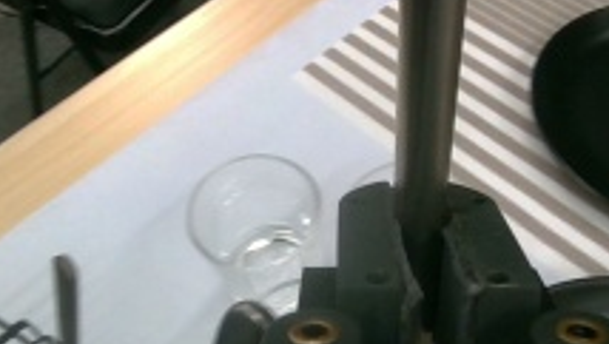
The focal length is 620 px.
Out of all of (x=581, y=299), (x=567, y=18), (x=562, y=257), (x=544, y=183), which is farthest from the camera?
(x=567, y=18)

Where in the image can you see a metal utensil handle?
(433,27)

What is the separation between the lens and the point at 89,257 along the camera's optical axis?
1.413ft

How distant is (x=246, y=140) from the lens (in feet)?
1.554

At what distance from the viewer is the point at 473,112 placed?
0.466 m

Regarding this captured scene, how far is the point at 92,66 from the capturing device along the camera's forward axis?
3.234 ft

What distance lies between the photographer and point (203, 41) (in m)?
0.566

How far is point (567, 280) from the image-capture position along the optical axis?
1.259ft

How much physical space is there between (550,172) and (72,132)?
37.7 centimetres

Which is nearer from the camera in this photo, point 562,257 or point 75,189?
point 562,257

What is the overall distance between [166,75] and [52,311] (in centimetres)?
22.6

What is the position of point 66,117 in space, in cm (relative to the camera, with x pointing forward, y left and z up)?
(53.0, 19.5, 4.4)

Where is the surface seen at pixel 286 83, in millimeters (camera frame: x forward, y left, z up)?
(502, 14, 70)

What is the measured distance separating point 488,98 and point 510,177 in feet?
0.245

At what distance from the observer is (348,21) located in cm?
53.5

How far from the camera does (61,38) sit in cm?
146.1

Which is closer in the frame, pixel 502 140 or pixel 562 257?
pixel 562 257

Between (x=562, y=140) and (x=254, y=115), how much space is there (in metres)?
0.229
